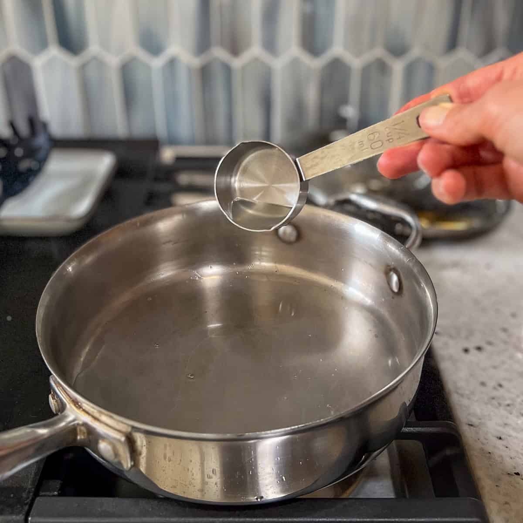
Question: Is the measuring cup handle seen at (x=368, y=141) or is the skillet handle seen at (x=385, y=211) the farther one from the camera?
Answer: The skillet handle

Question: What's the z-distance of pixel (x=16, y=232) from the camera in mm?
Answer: About 829 mm

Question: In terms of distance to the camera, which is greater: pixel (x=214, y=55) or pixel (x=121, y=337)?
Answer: Pixel (x=214, y=55)

